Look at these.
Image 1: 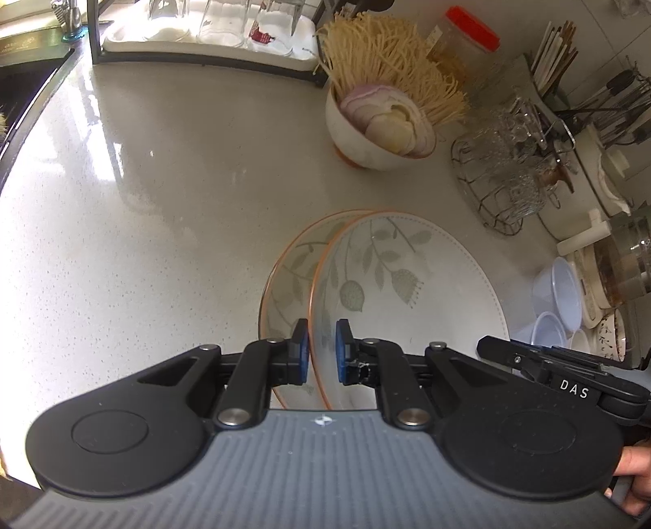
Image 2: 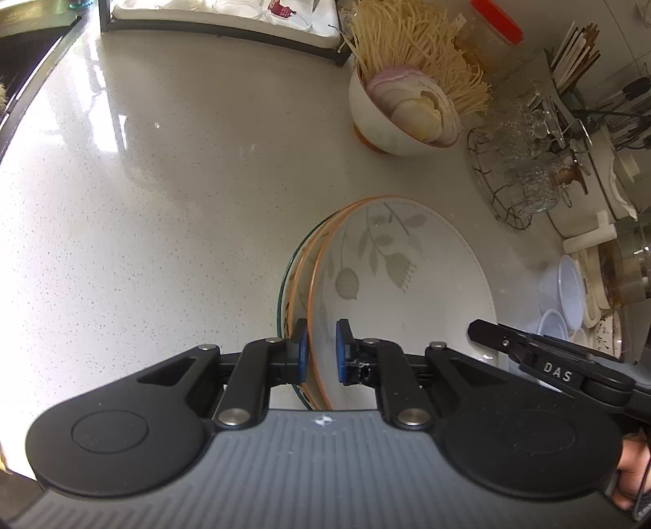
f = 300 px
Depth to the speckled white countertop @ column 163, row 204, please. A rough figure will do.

It's about 192 millimeters away.

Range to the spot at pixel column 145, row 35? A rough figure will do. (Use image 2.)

That's 213 millimeters.

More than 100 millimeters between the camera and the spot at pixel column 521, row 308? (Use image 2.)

yes

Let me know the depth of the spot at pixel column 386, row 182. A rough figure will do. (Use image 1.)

Maybe 319 millimeters.

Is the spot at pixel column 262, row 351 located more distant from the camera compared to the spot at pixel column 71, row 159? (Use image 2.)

no

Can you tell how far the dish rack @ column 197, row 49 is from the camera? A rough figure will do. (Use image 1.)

262 millimeters.

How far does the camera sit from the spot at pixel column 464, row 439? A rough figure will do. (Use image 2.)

About 48 millimeters.

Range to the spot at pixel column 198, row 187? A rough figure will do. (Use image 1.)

About 231 millimeters from the camera.

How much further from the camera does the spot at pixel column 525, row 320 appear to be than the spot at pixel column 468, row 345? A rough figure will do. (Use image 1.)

The gap is 135 millimeters.

